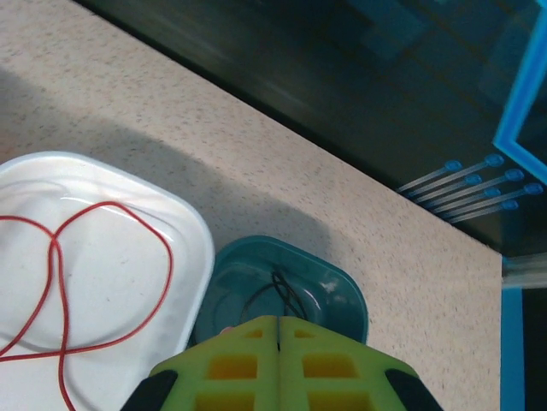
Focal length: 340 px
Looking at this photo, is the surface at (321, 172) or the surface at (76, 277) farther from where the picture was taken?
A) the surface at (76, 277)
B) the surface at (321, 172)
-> B
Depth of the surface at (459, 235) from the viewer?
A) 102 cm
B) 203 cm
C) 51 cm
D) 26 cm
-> C
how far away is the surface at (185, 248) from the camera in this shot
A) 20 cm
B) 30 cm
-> B
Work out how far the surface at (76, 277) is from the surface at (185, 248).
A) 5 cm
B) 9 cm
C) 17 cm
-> B
